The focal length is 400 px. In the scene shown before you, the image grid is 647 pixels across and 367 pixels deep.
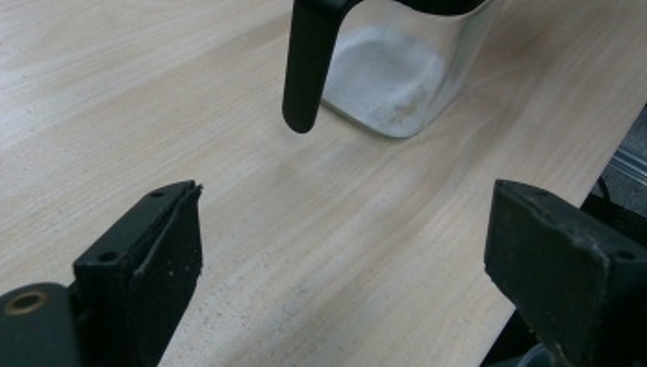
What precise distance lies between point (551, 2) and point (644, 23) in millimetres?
67

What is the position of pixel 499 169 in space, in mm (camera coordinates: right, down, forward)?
(82, -7, 189)

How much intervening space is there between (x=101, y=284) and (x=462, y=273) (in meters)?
0.130

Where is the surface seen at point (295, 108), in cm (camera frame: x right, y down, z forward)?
(-1.1, -2.9, 15.5)

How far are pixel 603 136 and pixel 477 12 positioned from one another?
0.389 ft

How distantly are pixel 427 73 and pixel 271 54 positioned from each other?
9.4 cm

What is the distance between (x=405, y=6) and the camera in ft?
0.472

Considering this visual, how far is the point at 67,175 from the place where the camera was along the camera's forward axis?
16.1 centimetres

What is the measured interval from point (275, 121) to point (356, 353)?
0.358 feet

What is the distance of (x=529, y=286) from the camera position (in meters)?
0.086

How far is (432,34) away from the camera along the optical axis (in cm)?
15.0

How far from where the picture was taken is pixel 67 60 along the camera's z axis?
202mm

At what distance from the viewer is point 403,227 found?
164 mm

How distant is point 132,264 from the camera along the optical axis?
6.5cm

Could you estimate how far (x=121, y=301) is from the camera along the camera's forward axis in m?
0.061

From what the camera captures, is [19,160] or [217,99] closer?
[19,160]

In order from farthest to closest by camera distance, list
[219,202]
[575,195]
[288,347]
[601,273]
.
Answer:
1. [575,195]
2. [219,202]
3. [288,347]
4. [601,273]

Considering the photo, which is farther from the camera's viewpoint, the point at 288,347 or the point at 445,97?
the point at 445,97

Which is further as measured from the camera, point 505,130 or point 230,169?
point 505,130

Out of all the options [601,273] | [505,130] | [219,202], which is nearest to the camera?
[601,273]

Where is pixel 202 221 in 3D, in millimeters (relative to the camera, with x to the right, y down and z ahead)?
(-47, 15, 155)

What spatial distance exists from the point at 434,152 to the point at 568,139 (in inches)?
2.94

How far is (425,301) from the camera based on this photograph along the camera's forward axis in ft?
0.481
